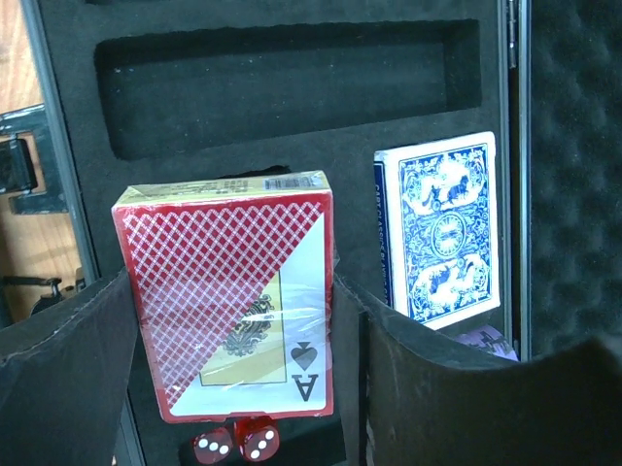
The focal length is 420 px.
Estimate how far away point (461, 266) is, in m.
0.202
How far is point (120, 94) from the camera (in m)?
0.162
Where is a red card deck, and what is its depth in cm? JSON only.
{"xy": [227, 238], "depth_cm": 12.4}
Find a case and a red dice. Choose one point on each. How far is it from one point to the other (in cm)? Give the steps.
Case: at (201, 89), depth ≈ 17.2 cm
Red dice: at (256, 431), depth ≈ 18.6 cm
Gap across the image ≈ 15.0 cm
Depth gap = 18.6 − 17.2 = 1.4 cm
Straight-line distance = √(gap across the image² + depth gap²) = √(15.0² + 1.4²) = 15.1 cm
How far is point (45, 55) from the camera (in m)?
0.132
